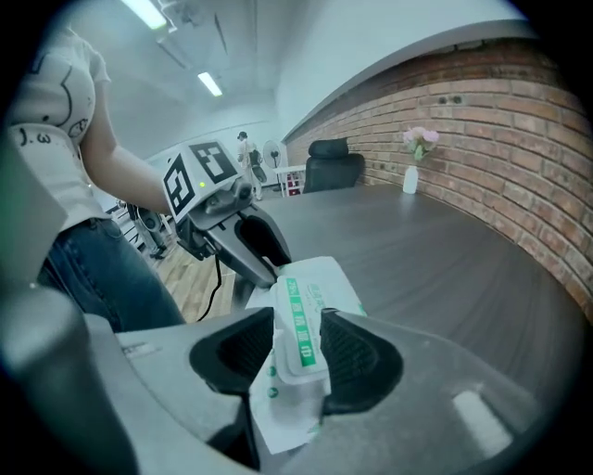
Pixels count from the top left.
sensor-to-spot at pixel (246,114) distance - 3164 mm
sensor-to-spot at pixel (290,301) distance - 135 mm
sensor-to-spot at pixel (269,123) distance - 3465 mm
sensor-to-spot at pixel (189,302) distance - 957 mm
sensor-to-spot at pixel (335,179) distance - 1083 mm
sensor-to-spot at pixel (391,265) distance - 216 mm
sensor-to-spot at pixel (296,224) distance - 384 mm
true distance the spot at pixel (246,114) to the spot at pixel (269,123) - 749 mm
